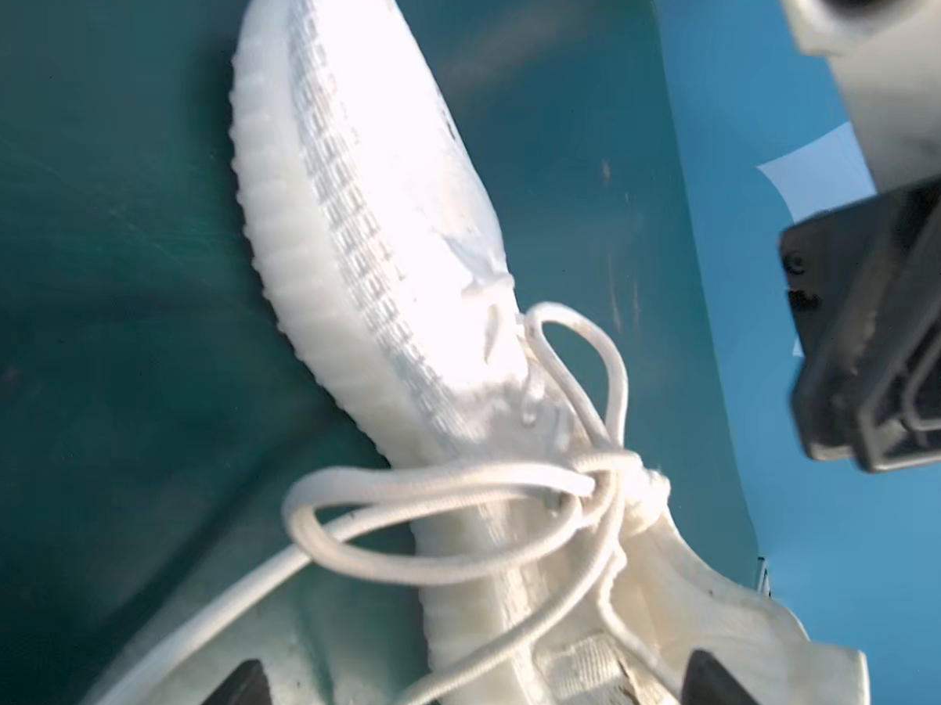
For the fingertips to be even with the laced tongue seen at (614, 496), the arm must advance 5 cm.
For the fingertips to be even with the sneaker, the arm must advance 3 cm.
Relative to the end effector, the sneaker falls on the right.
Measured against the claw, the laced tongue seen at (614, 496) lies right.
